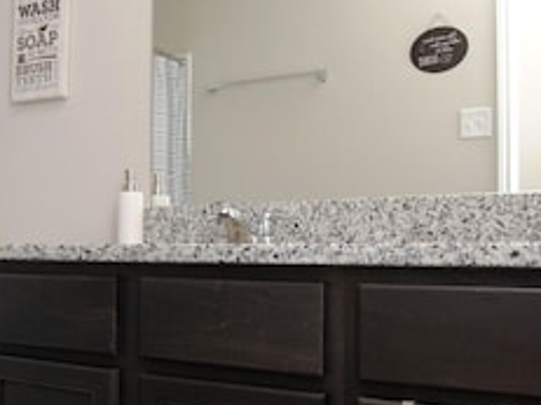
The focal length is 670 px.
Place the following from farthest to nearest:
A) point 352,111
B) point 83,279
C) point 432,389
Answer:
1. point 352,111
2. point 83,279
3. point 432,389

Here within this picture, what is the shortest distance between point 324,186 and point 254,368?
23.9 inches

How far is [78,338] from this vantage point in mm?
1278

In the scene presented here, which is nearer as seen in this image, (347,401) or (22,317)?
(347,401)

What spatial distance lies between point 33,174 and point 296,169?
898 mm

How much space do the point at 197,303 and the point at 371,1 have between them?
87 cm

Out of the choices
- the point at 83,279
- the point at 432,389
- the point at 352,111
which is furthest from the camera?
the point at 352,111

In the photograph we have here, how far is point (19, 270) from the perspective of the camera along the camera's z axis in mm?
1383

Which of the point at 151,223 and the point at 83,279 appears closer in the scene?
the point at 83,279

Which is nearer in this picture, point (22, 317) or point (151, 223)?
point (22, 317)

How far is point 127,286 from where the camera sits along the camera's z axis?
1.25 meters

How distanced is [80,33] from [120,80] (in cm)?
22

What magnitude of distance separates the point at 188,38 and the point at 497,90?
808mm

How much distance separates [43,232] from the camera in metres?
2.01

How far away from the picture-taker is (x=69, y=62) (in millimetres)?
1988

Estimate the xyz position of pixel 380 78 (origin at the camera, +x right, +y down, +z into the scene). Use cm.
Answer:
(25, -29, 160)

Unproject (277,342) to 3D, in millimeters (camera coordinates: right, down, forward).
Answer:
(7, 231, 1092)

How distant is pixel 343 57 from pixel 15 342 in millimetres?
1002

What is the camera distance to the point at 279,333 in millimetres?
1091

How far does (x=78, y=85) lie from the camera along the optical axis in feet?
6.48

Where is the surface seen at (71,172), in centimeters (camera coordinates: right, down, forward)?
(-61, -9, 197)

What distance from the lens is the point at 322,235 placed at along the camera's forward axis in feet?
5.14

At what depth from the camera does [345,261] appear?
105 centimetres
